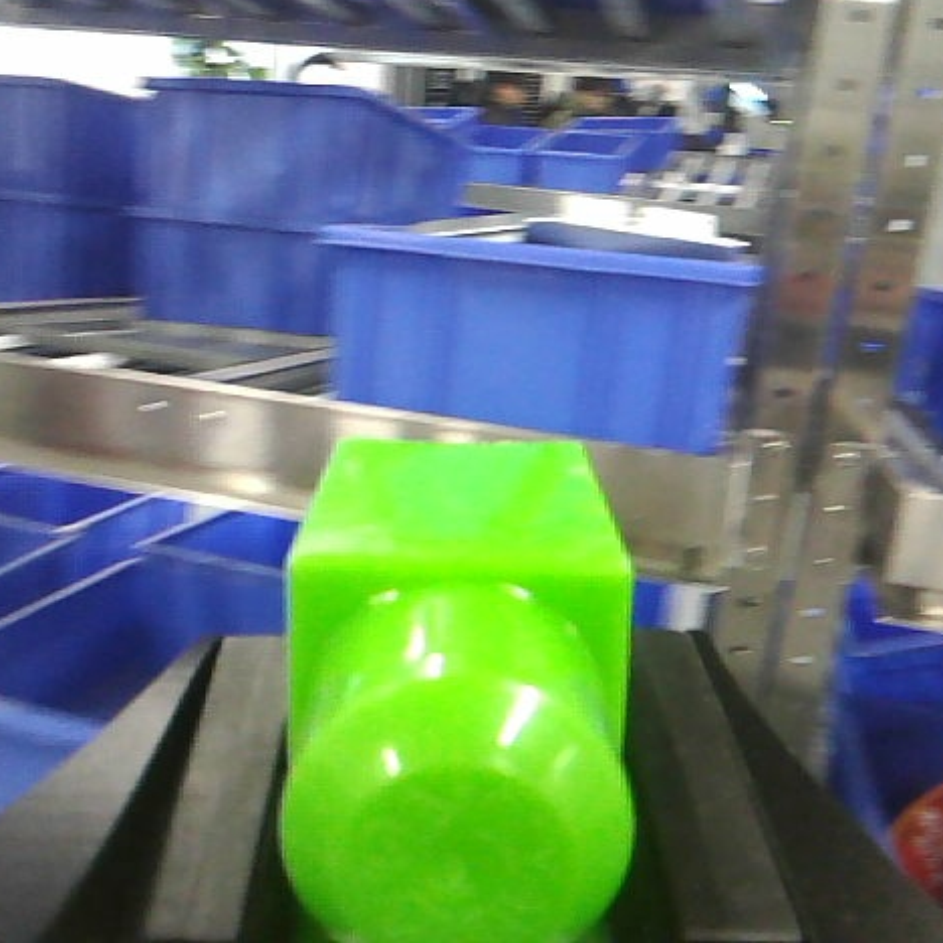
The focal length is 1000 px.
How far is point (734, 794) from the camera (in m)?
0.091
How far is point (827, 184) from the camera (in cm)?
76.9
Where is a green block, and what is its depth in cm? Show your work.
Position in the image: (458, 643)
Endpoints: (289, 691), (627, 691)
Apparent size = 627 - 289 = 338 px
Real size ≈ 3.2 cm
Distance from the camera = focal length × real size / apparent size = 1000 × 3.2 / 338 = 9.5 cm
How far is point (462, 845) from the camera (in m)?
0.083
